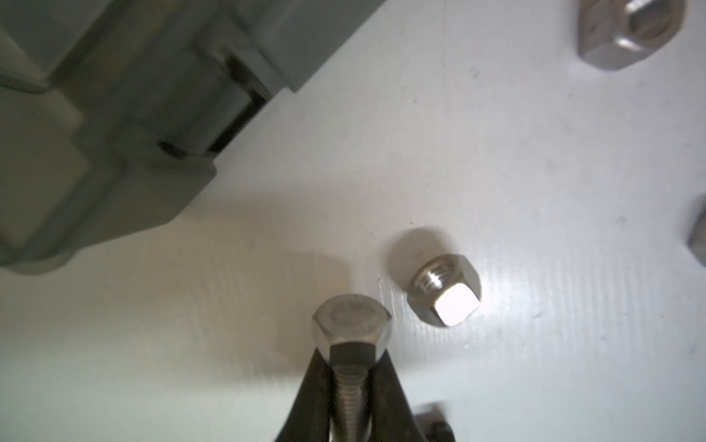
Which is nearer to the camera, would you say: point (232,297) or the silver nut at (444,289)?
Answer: The silver nut at (444,289).
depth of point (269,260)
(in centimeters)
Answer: Approx. 10.0 centimetres.
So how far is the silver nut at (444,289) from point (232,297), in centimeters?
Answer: Approx. 8.3 centimetres.
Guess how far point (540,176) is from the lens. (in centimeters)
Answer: Approx. 9.2 centimetres.
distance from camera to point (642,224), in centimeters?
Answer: Approx. 9.5 centimetres.
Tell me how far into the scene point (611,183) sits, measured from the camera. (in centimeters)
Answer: Approx. 9.3 centimetres.
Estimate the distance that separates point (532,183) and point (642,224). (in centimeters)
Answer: Approx. 4.7 centimetres.
